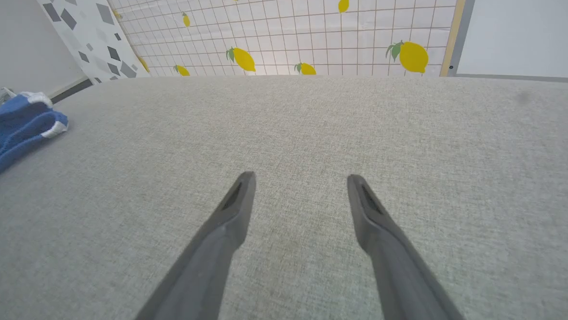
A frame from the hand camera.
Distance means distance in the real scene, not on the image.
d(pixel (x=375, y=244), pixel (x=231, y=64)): 99.5 cm
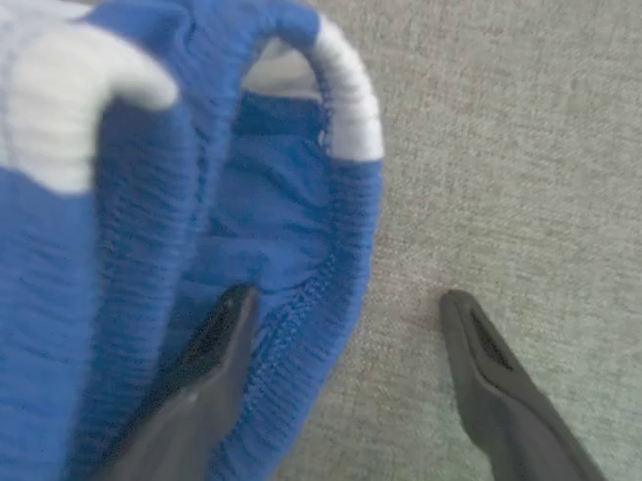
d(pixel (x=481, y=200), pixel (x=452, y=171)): 0.9 cm
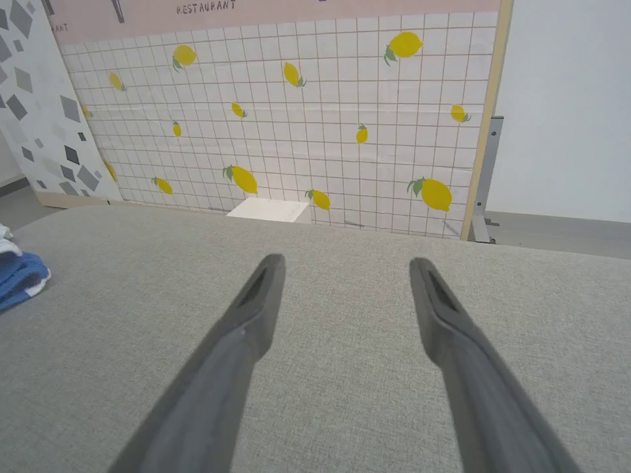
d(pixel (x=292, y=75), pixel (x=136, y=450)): 89.3 cm
